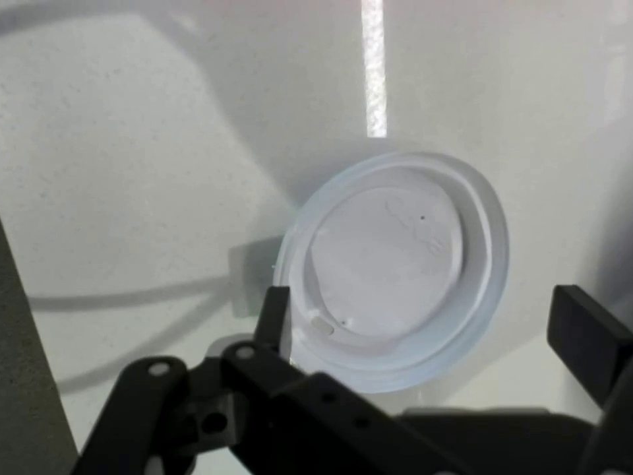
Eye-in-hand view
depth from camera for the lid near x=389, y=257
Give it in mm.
193

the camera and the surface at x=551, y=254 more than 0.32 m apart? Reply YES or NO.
NO

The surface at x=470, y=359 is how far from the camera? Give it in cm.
22.6

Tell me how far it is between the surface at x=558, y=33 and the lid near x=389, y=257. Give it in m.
0.106

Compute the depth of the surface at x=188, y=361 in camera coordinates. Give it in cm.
18.6

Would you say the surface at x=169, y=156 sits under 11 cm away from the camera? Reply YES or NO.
NO

